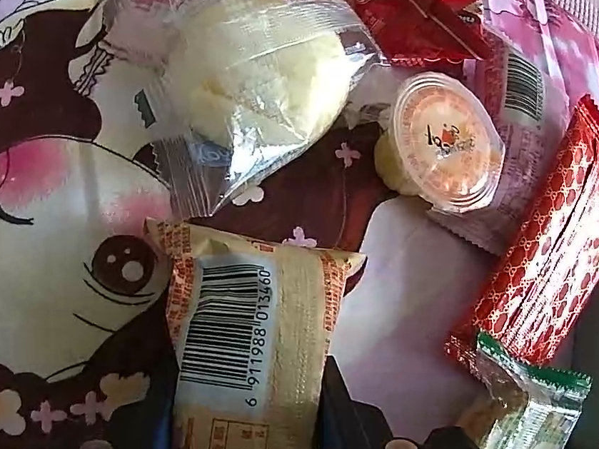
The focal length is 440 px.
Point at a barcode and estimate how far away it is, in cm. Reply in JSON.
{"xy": [226, 351], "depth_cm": 9.7}
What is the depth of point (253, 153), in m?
0.12
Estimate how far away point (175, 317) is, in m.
0.10
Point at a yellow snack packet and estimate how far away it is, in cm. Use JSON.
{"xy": [253, 309], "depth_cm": 10.1}
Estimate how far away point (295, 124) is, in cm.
11.7
